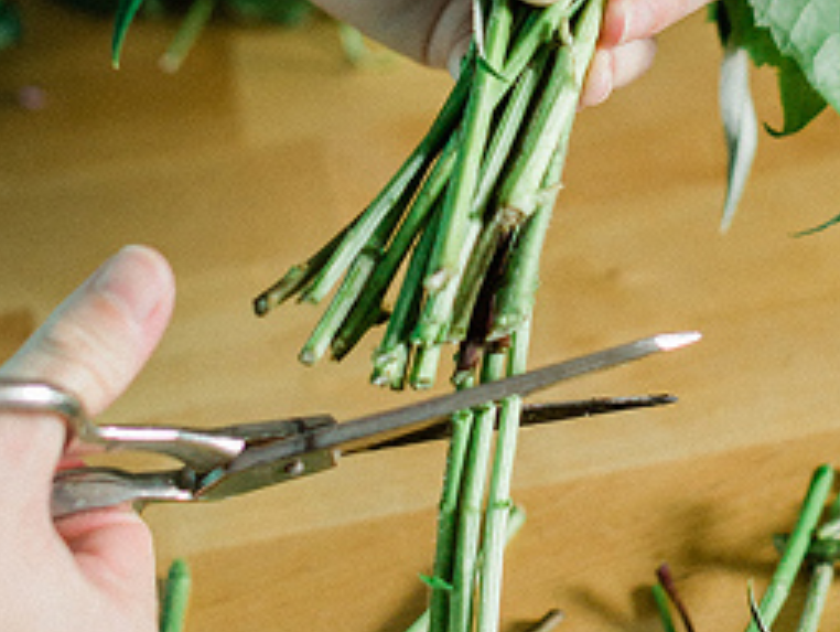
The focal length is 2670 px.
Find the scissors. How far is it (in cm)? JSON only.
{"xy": [252, 441], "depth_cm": 60.0}
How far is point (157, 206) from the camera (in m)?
0.796
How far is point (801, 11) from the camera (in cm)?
65.2
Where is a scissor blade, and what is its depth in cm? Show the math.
Position in the image: (484, 395)
Endpoints: (309, 445), (699, 335)
Span in the image = √((699 − 309)² + (445 − 335)²) = 405 px
Physical span ≈ 8.9 cm
Distance = focal length × physical span ÷ span in the image = 2670 × 8.9 ÷ 405 = 58.7 cm
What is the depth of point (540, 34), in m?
0.634
